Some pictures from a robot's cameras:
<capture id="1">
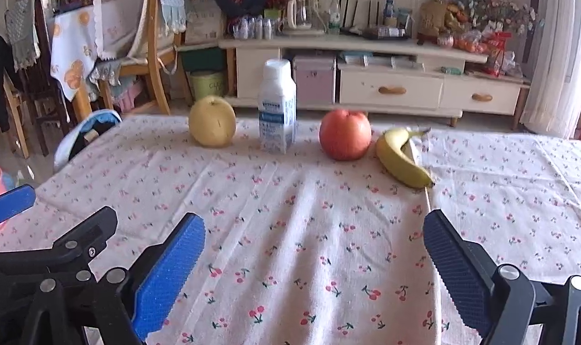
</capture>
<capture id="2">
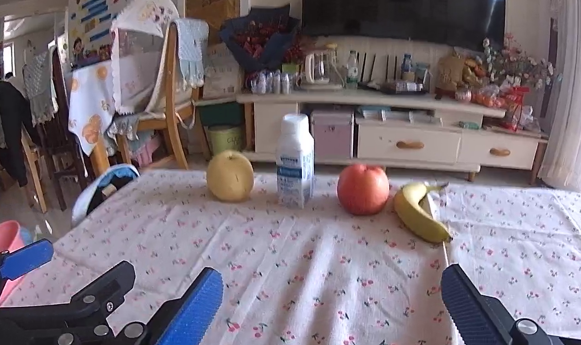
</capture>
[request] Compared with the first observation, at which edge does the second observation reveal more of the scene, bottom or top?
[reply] top
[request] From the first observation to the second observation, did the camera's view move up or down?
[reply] up
